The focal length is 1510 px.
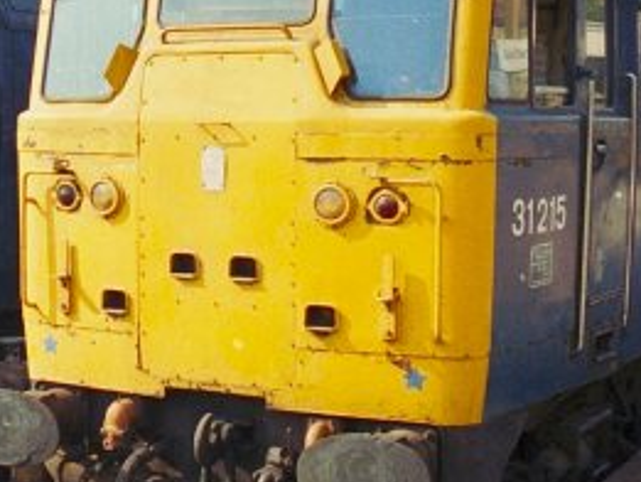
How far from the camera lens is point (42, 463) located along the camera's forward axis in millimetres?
6729

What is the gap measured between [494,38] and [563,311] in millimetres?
1388

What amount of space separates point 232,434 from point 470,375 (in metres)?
1.07

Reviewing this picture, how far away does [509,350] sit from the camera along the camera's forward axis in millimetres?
6410

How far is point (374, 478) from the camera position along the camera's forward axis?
5852 millimetres

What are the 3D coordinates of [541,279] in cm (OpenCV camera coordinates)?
(94, 16, 672)

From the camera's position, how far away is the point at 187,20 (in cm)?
665

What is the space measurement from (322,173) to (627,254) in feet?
7.18

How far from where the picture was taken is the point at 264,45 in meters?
6.43

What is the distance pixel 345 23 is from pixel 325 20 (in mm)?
82

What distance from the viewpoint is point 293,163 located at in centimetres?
623

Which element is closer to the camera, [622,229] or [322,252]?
[322,252]

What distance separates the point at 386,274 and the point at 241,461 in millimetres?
1118

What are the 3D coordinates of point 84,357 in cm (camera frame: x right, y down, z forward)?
(-106, 53, 676)

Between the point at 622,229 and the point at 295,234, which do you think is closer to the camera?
the point at 295,234

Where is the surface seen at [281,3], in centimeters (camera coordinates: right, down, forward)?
(-17, -101, 648)

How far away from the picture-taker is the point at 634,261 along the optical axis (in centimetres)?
788

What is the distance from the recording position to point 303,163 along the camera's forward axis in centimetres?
621

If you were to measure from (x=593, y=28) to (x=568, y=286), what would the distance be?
48.2 inches

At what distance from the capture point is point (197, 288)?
21.3 ft
